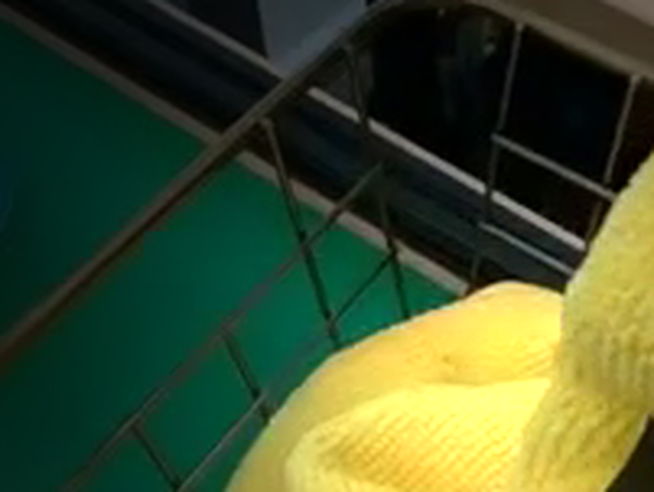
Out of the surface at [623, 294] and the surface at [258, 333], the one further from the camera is the surface at [258, 333].
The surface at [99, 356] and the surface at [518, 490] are 263 mm apart.
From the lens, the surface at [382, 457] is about 175 mm away.
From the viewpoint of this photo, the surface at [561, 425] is 93 mm away.
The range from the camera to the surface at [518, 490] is 95 mm.
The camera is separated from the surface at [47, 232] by 374 mm.
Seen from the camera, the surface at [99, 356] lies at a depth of 344 mm.
